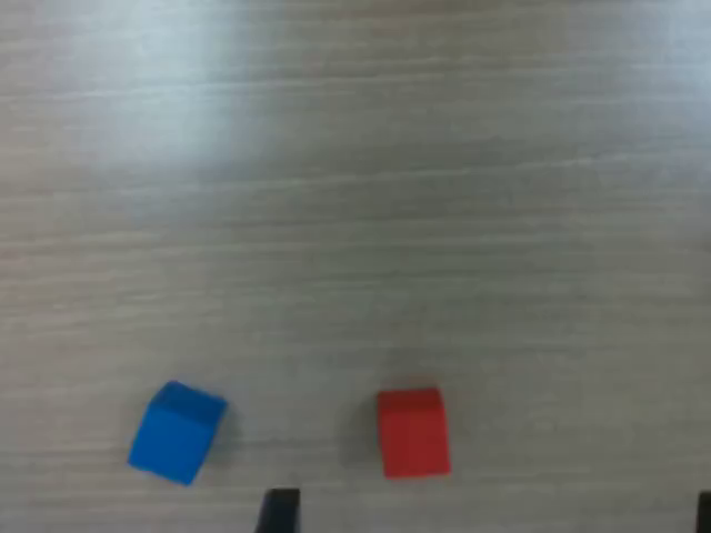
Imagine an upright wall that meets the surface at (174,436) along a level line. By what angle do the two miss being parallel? 87 deg.
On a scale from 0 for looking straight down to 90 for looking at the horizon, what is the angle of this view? 8 deg.
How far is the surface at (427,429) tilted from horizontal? 1 deg.
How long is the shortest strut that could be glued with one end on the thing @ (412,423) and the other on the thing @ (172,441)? 0.060 m.
